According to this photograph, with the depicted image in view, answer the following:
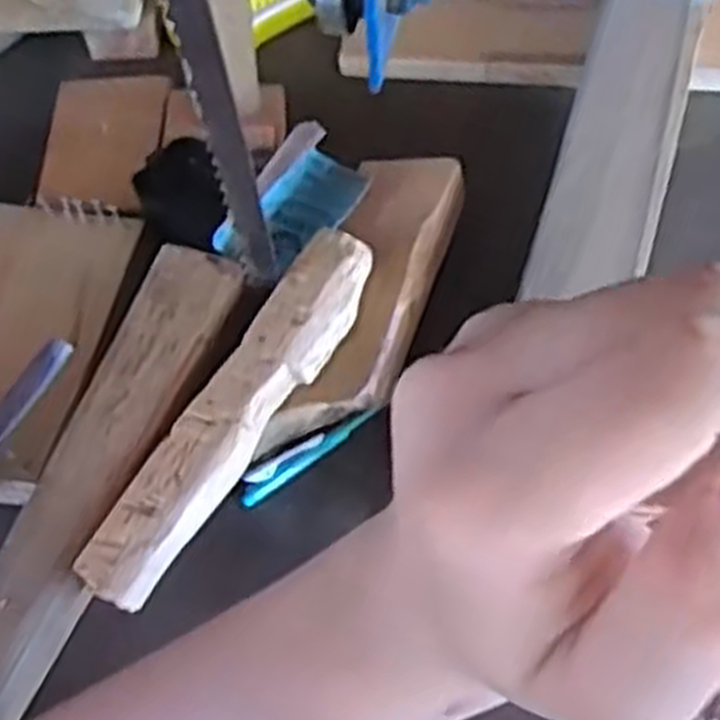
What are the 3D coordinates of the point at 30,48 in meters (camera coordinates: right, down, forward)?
(-0.221, -0.208, 0.676)

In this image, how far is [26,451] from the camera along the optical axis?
1.518 ft

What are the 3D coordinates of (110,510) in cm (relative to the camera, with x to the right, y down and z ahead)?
(-10.9, 6.6, 43.6)

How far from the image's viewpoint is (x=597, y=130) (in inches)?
20.73

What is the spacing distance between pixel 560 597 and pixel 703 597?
1.11 inches

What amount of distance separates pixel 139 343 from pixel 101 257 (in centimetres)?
8.2

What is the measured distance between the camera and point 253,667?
0.268 m

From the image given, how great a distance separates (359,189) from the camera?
54.3 cm

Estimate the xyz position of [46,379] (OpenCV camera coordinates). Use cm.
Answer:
(-14.6, 0.9, 46.5)

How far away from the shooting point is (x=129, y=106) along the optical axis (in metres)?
0.585

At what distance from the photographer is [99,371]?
0.477 meters

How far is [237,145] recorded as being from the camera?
41.8 centimetres

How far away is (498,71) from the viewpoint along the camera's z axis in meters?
0.626

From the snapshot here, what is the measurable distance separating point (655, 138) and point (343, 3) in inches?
9.76

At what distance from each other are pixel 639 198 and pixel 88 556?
1.037 ft

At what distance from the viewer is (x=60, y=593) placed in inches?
16.52

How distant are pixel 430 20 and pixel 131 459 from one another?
384mm
